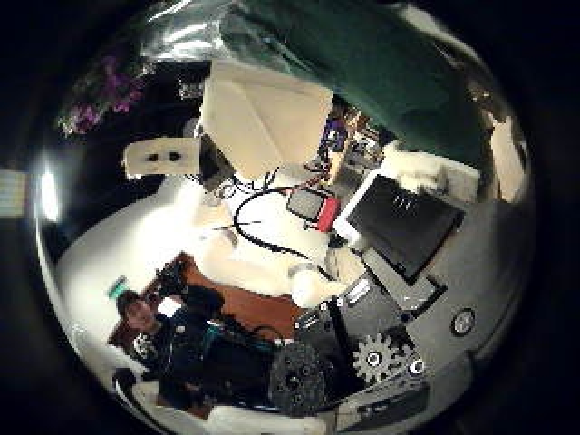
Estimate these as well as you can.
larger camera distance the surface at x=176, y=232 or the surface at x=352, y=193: The surface at x=352, y=193
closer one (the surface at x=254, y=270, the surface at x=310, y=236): The surface at x=254, y=270
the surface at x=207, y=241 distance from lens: 0.35 m
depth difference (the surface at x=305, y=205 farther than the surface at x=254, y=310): 0.60 m
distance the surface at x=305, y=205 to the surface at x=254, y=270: 1.67 m
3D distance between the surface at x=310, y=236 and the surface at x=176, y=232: 1.96 m
